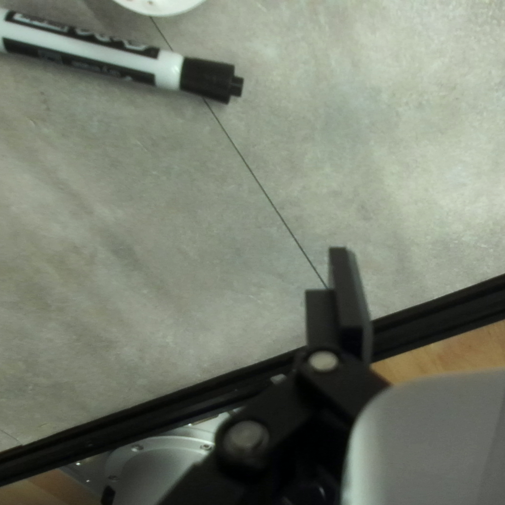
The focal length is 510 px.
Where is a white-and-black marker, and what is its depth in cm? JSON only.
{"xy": [3, 30], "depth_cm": 20.0}
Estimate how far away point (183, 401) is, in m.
0.36
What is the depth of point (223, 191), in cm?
26.7
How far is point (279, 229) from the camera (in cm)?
28.3
